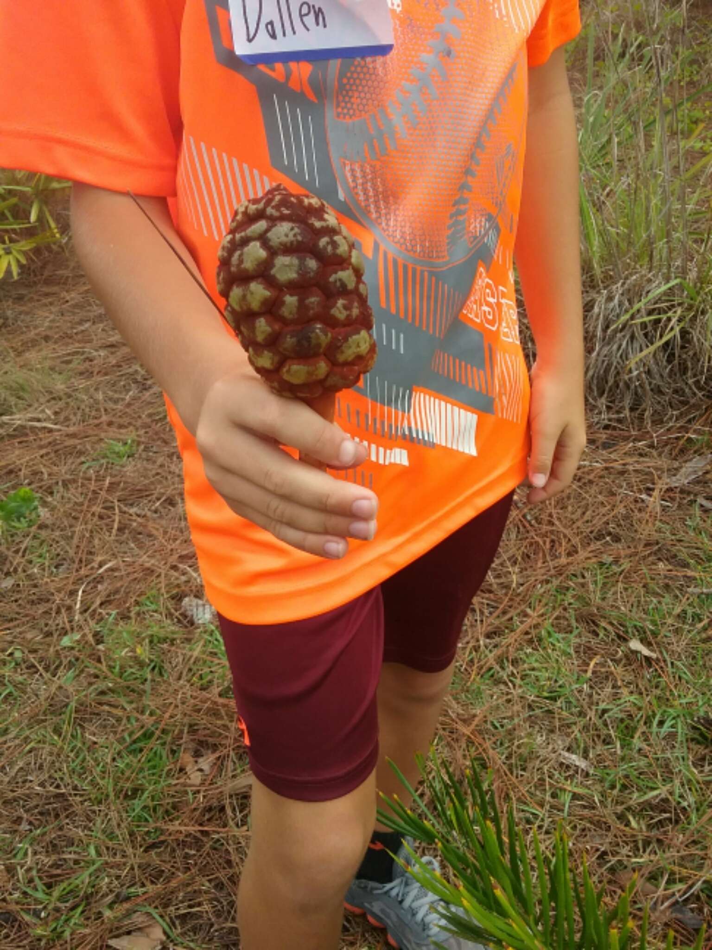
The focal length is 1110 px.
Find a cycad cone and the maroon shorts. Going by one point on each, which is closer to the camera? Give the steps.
Cycad cone: at (297, 295), depth: about 57.2 cm
Maroon shorts: at (347, 659), depth: about 85.8 cm
Depths: 57.2 < 85.8
Closer to the camera: cycad cone
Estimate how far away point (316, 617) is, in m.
0.833
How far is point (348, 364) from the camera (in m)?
0.601
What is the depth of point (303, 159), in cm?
79.5
